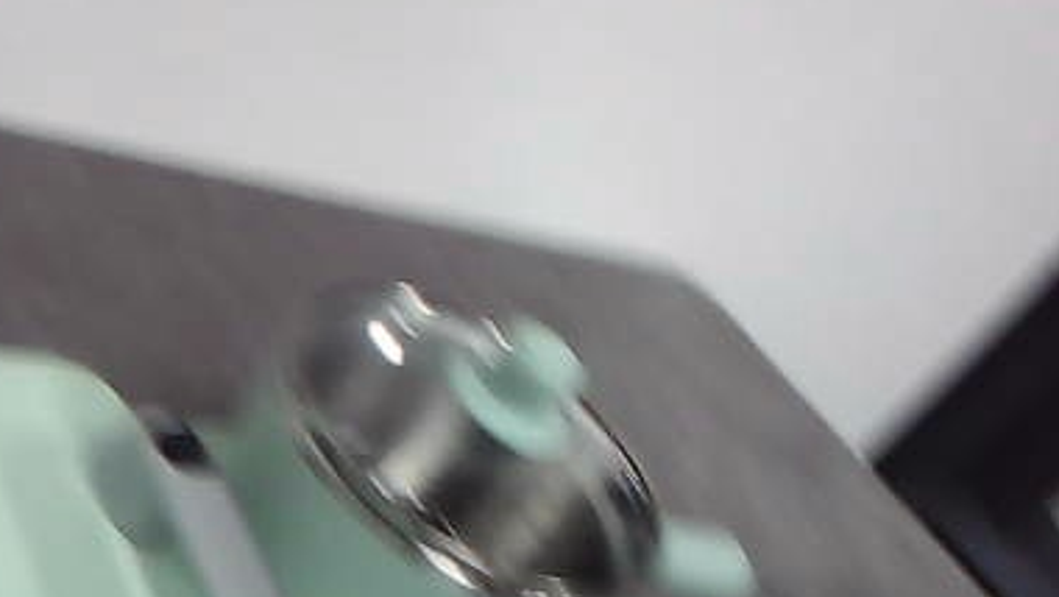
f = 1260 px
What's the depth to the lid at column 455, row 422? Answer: 43.8 cm
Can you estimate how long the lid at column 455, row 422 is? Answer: 15.4 cm
